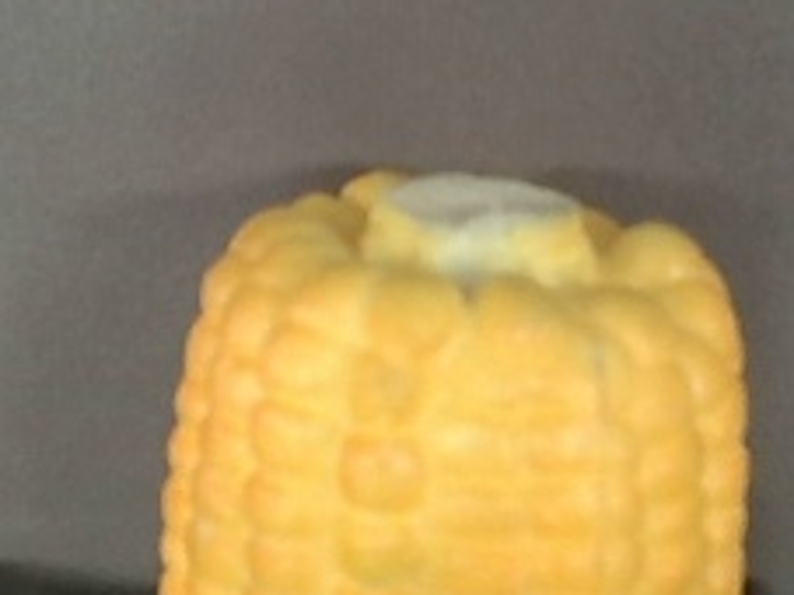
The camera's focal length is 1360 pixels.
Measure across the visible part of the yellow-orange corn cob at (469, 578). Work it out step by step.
Actual span ≈ 4.9 cm
Edge pixels: (163, 567), (743, 589)
Apparent span = √((743 - 163)² + (589 - 567)²) = 580 px
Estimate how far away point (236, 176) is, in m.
0.14
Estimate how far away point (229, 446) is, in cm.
10.7
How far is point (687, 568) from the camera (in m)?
0.11
